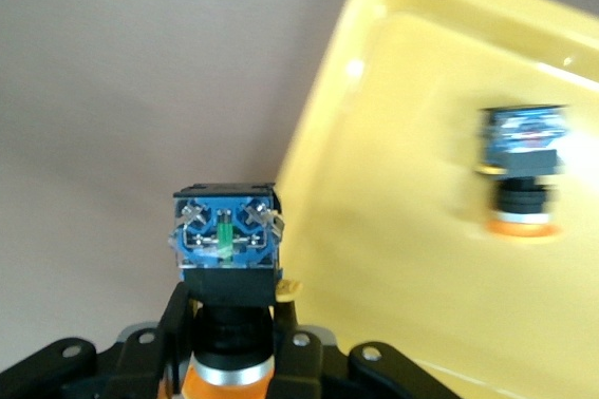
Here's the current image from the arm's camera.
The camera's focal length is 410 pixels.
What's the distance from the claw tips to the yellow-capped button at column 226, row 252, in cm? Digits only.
4.6

